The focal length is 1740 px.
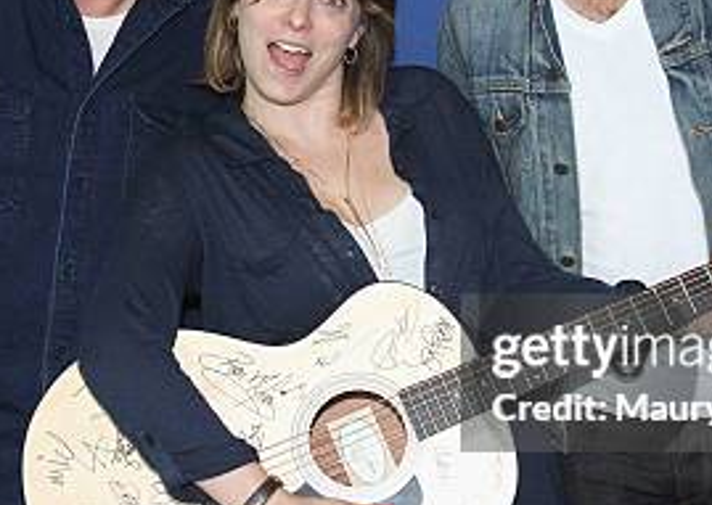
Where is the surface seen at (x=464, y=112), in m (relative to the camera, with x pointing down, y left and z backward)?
(-0.20, -0.16, -2.52)

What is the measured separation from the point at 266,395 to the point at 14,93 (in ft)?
1.99

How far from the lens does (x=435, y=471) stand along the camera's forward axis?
7.89 feet

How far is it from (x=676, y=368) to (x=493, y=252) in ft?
1.41

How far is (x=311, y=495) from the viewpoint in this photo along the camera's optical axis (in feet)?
7.90

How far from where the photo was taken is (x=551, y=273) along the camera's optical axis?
2.47 metres

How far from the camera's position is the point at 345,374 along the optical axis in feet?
7.83

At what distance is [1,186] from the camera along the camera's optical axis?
257 centimetres

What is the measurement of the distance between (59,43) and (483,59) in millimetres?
651

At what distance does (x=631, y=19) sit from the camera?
261 cm

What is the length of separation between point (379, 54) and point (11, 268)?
646 mm

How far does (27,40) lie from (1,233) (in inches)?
11.5

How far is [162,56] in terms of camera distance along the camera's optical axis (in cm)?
261

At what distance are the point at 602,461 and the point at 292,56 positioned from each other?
0.82 metres

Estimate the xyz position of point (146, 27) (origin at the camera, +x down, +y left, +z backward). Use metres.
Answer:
(-0.34, 0.31, -2.60)

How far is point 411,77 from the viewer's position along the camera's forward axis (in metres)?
2.51

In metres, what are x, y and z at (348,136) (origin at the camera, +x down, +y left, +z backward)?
(-0.16, 0.01, -2.44)

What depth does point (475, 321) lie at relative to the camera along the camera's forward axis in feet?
7.94
